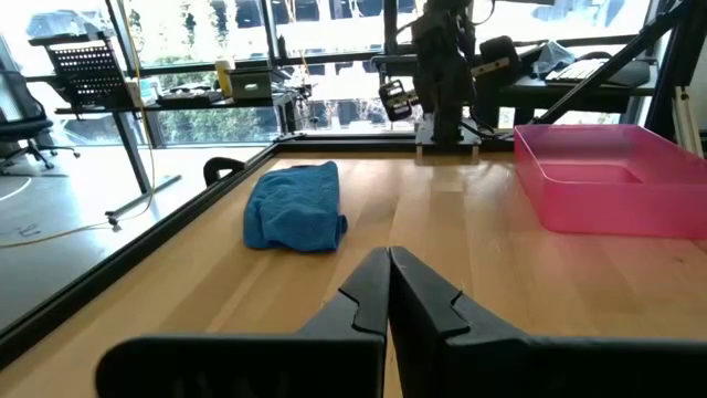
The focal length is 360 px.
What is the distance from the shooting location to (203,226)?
0.503m

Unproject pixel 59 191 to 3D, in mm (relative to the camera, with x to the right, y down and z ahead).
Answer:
(-2605, -95, 3096)

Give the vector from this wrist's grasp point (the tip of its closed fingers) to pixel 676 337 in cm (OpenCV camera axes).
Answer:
(23.3, 8.3, 15.9)

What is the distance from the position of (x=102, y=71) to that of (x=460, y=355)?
2.878 m

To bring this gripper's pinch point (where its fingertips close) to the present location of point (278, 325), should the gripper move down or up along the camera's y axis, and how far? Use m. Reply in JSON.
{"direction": "down", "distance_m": 0.090}

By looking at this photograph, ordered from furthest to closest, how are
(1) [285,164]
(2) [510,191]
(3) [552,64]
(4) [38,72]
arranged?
(4) [38,72] > (3) [552,64] > (1) [285,164] > (2) [510,191]

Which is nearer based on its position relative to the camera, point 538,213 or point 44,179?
point 538,213

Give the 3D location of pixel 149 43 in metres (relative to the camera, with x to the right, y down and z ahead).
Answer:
(-1.585, -1.217, 2.711)

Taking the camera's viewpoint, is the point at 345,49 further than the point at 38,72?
No

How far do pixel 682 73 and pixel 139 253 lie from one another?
87.1 cm

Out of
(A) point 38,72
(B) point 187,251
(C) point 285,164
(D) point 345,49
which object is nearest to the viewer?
(B) point 187,251

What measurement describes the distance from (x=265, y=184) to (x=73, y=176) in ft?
12.752

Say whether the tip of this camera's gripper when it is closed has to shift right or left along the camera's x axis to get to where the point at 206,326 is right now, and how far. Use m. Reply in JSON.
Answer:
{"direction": "left", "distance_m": 0.146}

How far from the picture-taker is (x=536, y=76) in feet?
3.450

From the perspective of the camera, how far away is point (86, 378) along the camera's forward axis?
0.278 metres

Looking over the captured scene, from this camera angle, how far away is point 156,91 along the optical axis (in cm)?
247.3

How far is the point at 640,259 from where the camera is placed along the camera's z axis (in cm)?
36.1

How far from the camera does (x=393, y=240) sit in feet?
1.415

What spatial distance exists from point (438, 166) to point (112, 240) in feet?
7.778

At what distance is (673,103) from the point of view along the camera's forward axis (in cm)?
60.5

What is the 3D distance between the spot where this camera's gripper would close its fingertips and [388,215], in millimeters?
385

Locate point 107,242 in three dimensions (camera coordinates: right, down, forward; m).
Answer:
(-1.572, 0.252, 2.237)

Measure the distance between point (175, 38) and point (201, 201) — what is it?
8.921 ft

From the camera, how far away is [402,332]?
3.41 inches

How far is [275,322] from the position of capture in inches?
12.58

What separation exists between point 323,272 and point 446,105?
0.903 feet
